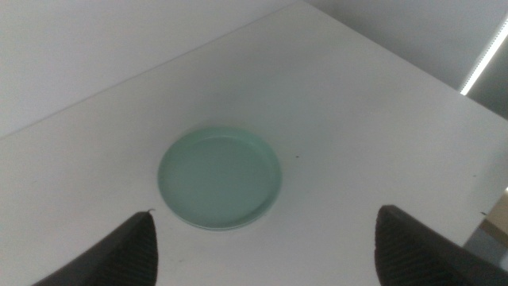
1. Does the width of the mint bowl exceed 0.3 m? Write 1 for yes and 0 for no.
0
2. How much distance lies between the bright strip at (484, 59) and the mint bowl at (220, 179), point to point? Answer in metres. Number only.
0.611
